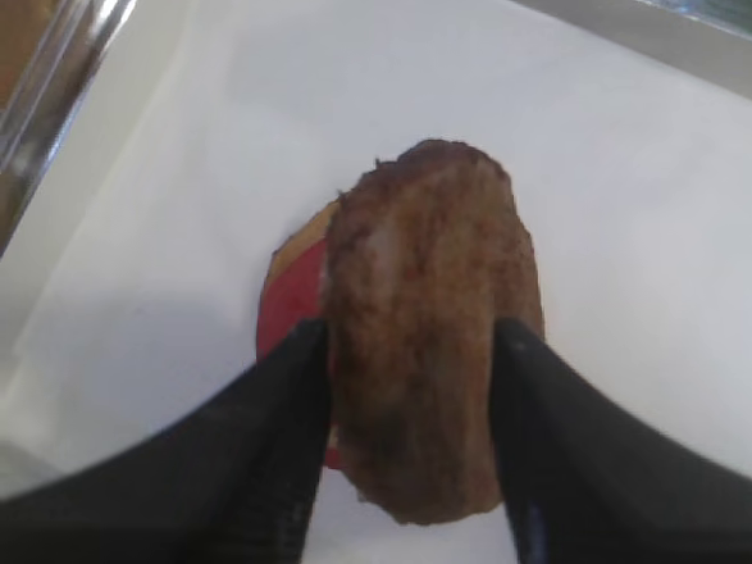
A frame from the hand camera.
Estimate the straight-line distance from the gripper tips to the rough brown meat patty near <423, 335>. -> About 0.8 centimeters straight-line.
